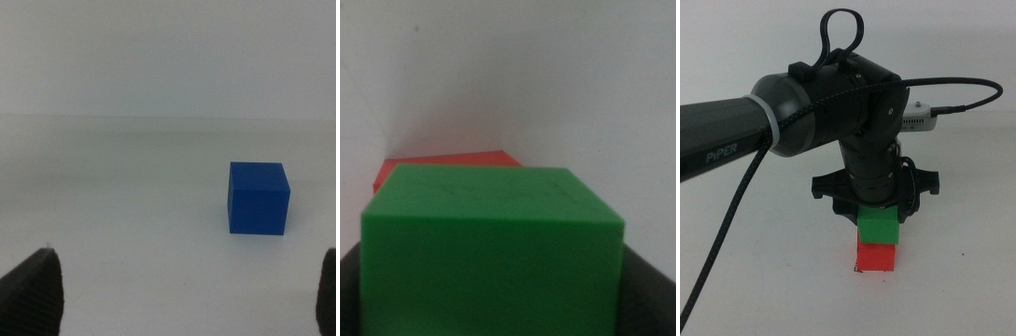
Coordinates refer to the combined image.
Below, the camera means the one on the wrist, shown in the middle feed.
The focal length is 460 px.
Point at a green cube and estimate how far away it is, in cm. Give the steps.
Location: (492, 245)
Endpoints: (361, 250), (623, 250)
Apparent size = 623 − 361 = 262 px
Actual size ≈ 5.6 cm
Depth = focal length × actual size ÷ apparent size = 460 × 5.6 ÷ 262 = 9.8 cm
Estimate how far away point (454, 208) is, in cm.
10.3
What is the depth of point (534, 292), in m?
0.10
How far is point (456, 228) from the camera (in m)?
0.10
